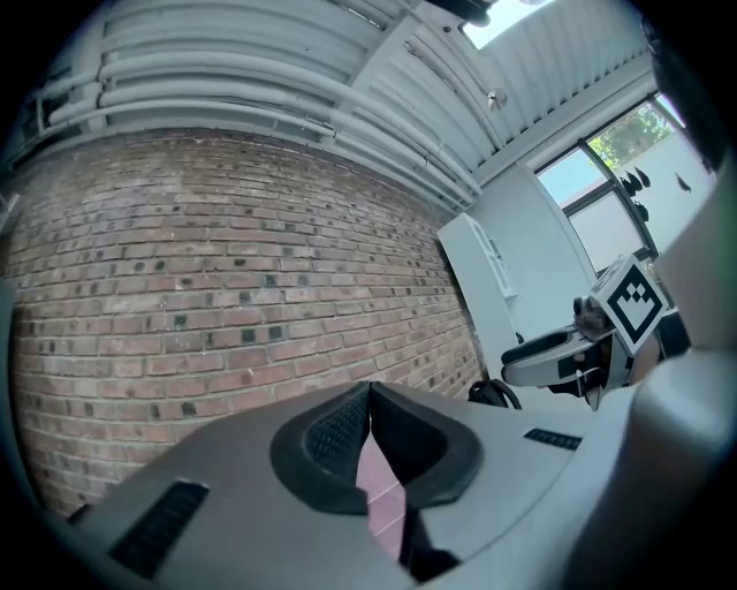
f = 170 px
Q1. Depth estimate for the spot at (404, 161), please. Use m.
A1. 1.236 m

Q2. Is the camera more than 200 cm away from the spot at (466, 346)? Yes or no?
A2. No

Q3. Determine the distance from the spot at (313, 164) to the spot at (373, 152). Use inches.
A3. 19.9 in

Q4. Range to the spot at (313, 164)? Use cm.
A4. 87.4 cm

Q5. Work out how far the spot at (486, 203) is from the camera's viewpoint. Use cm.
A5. 183.9 cm

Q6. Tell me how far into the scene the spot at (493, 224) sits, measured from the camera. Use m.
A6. 1.792 m

